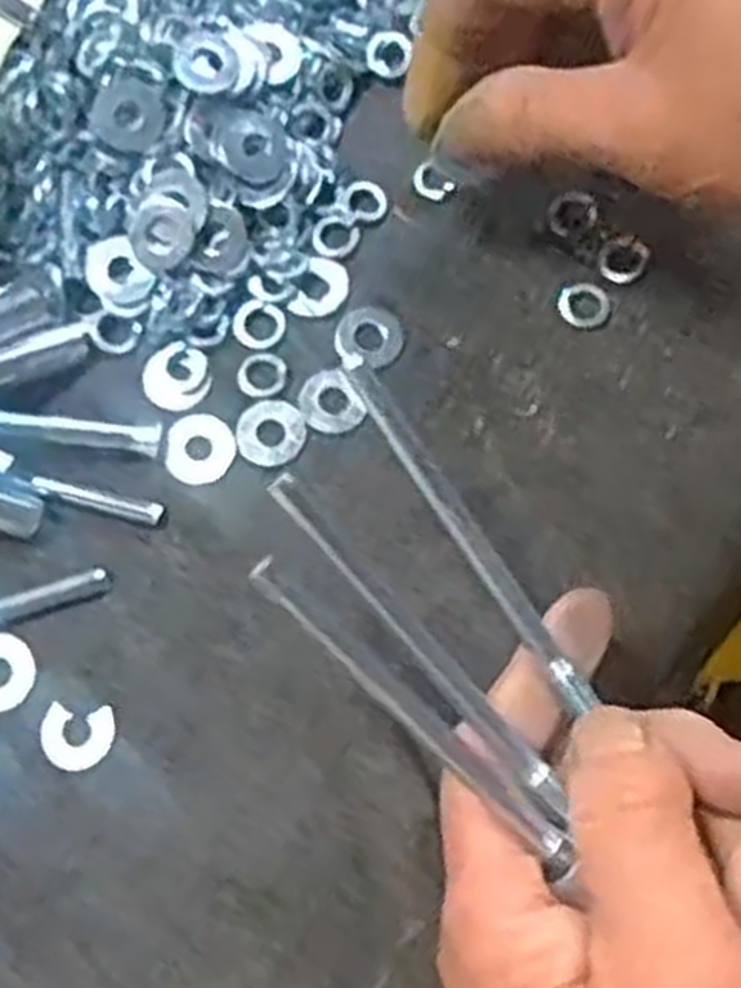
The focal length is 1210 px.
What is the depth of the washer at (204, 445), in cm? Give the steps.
Opposite edges: (164, 450), (236, 450)
Actual span ≈ 1.9 cm
Span in the image = 236 - 164 = 72 px
Distance = focal length · actual span / span in the image = 1210 · 1.9 / 72 = 31.9 cm
